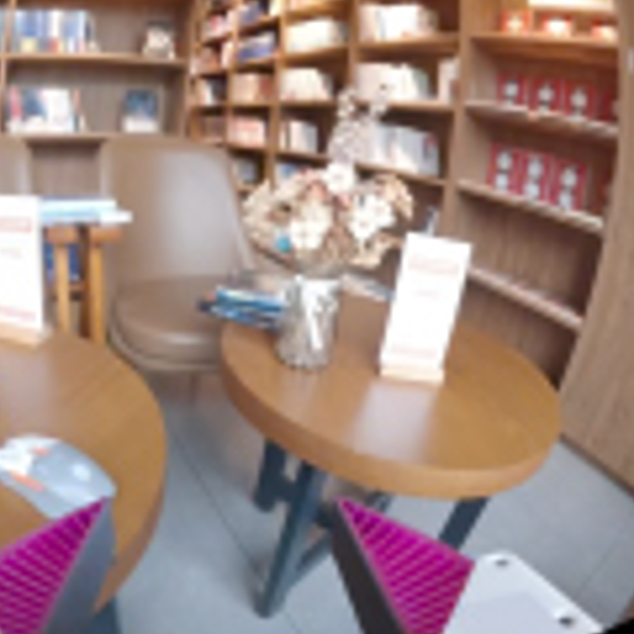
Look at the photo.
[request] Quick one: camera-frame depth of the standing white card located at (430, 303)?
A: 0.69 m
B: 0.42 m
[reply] A
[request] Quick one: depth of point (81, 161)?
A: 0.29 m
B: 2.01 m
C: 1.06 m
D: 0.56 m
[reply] B
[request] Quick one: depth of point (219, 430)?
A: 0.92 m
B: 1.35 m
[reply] B
